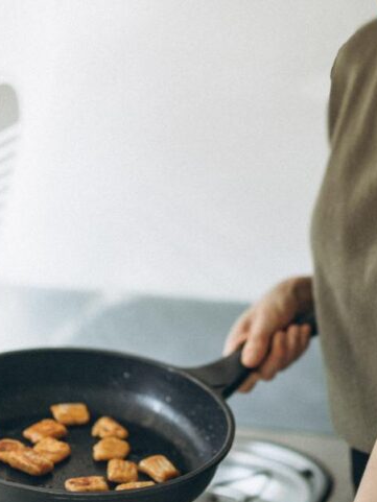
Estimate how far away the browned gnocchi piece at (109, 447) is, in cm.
125.1
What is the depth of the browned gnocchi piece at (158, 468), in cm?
121.5
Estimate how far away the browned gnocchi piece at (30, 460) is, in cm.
120.2
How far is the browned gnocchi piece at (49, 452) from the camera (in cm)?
123.5
